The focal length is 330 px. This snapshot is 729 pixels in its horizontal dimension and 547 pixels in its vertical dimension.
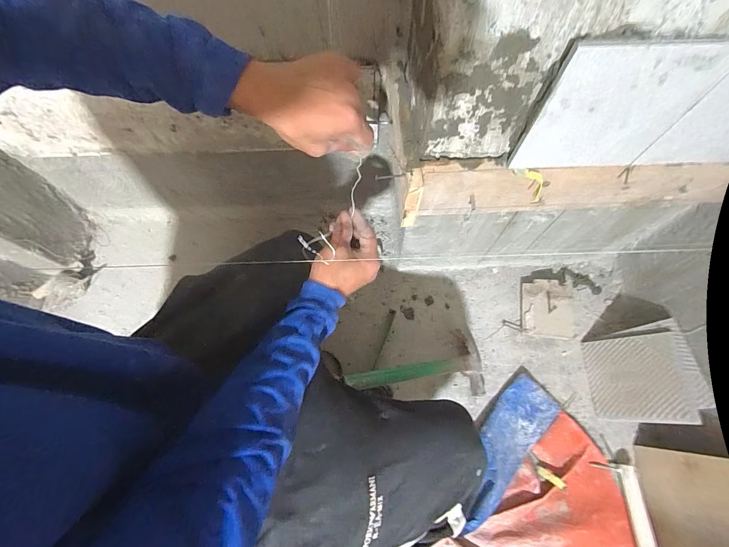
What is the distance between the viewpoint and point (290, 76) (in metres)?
0.30

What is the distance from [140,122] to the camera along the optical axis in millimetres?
561

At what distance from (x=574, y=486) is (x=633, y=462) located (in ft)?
0.37

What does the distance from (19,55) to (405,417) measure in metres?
0.49

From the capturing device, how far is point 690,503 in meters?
0.51

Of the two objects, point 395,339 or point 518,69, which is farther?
point 395,339

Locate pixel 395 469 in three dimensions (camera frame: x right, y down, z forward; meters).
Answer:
(0.035, 0.224, 0.379)

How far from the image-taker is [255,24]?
42.9cm

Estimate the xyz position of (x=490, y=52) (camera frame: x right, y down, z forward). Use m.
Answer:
(0.112, -0.196, 0.295)

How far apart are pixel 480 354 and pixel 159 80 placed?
26.59 inches

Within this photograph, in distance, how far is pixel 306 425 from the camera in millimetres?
402

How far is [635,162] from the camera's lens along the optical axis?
0.40 meters

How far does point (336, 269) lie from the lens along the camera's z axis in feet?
1.28

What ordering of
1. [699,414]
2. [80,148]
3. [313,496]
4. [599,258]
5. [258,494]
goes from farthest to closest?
[599,258]
[80,148]
[699,414]
[313,496]
[258,494]

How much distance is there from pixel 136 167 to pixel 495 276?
80.0 centimetres

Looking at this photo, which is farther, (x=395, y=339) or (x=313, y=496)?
(x=395, y=339)

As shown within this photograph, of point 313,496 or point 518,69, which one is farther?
point 313,496

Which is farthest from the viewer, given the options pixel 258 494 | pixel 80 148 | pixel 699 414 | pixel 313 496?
pixel 80 148

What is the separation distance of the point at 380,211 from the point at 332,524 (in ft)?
2.06

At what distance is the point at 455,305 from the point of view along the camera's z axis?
73.2 cm

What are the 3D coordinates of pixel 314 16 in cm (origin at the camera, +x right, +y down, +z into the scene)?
(-6.3, -32.6, 42.2)

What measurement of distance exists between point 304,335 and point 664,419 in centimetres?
62.6

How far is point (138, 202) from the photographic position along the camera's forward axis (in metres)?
0.79
